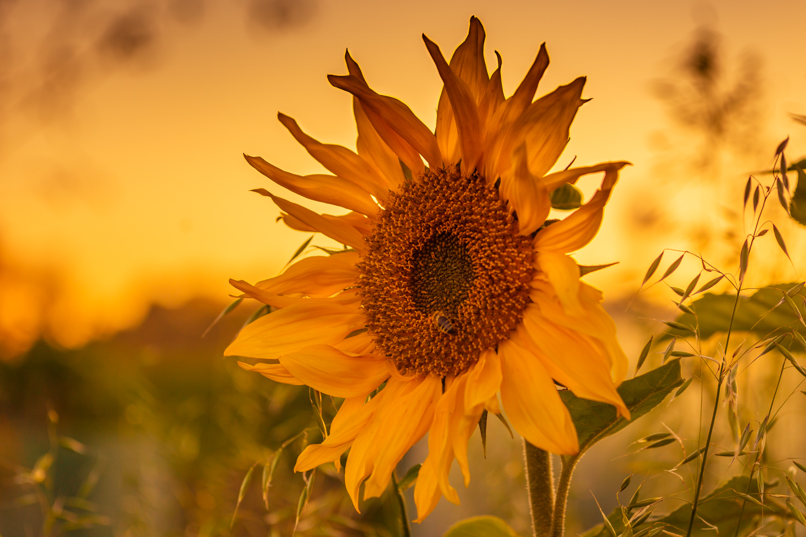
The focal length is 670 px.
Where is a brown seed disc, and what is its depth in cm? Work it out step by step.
Position in the image: (444, 273)
Opposite edges: (423, 373), (463, 175)
Size in the image = √((463 − 423)² + (373 − 175)²) = 202 px
True size ≈ 10.6 cm
Depth = focal length × true size ÷ size in the image = 670 × 10.6 ÷ 202 = 35.2 cm
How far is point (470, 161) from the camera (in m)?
0.332
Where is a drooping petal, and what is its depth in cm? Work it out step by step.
Position in the image: (295, 329)
Opposite edges: (224, 352), (361, 313)
Size in the image = √((361 − 224)² + (352 − 313)²) = 142 px
True size ≈ 7.7 cm
Depth = focal length × true size ÷ size in the image = 670 × 7.7 ÷ 142 = 36.3 cm
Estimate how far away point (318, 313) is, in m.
0.371
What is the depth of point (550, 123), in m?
0.281
